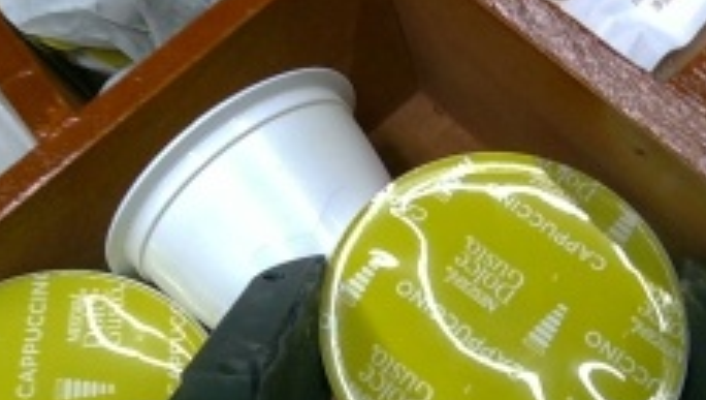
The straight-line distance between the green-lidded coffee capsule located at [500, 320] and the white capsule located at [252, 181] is 45mm.
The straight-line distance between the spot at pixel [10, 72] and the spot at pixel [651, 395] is 113mm.
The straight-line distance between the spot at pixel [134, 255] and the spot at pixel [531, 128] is 72mm.
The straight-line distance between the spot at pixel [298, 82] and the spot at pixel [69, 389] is 61mm.
